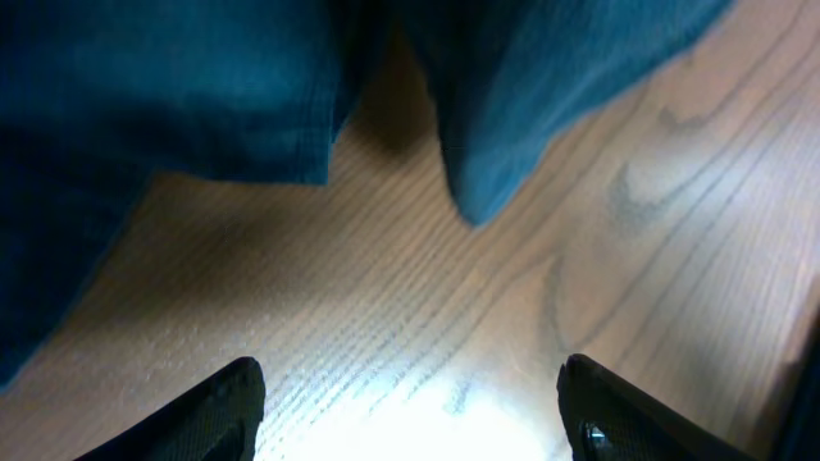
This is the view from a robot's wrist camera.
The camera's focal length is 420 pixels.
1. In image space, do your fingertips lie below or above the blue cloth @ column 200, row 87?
In the frame, the fingertips are below the blue cloth @ column 200, row 87.
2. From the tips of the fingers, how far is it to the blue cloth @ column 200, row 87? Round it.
14 cm, roughly.
